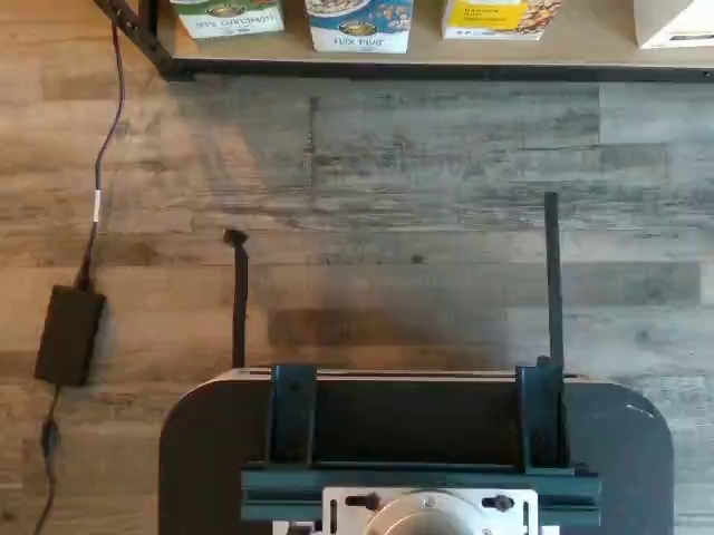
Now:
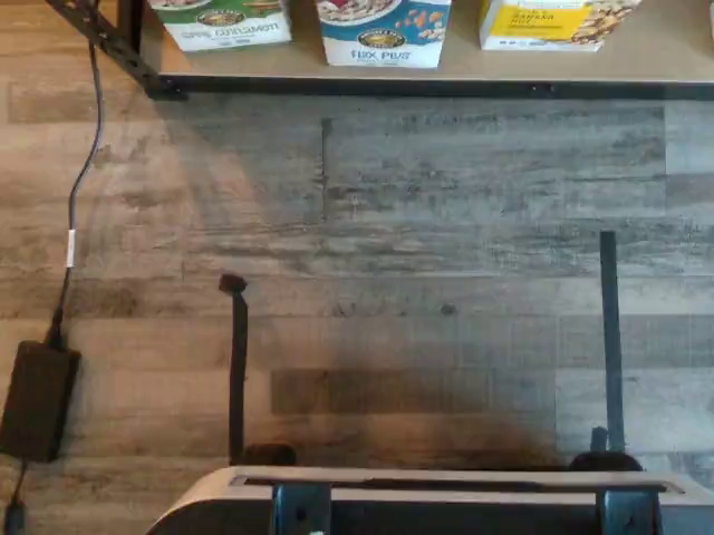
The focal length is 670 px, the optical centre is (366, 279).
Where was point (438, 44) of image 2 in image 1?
[405, 32]
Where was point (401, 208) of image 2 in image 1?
[377, 174]
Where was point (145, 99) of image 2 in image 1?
[159, 81]
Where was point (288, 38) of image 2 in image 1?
[280, 28]
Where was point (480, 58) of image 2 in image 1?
[441, 45]
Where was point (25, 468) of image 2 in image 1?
[58, 393]
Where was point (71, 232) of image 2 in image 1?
[98, 192]
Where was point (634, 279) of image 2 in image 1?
[572, 232]
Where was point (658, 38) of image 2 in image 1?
[590, 28]
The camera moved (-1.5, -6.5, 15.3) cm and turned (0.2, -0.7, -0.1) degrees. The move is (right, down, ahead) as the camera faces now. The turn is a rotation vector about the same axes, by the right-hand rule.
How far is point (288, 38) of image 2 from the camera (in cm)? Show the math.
In image 1: (280, 28)
Lens distortion: small
Without the rotation = (280, 28) rotated by (-0.2, 0.7, 0.1) degrees = (289, 31)
Shift in y = 31 − 38 = -7 px, too small to triangulate
Estimated depth ≈ 75.6 cm
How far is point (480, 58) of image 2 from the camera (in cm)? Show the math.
In image 1: (441, 45)
Lens distortion: small
Without the rotation = (441, 45) rotated by (-0.2, 0.7, 0.1) degrees = (450, 47)
Shift in x = 450 − 480 = -30 px
Pixels from centre = 450 − 366 = 84 px
Depth = (focal length × move right − pixels from centre × move ahead) / shift = (670 × (-1.5) − 84 × 15.3) / (-30) = (-1005 − 1285.2) / (-30) = -2290.2 / (-30) = 76.3 cm
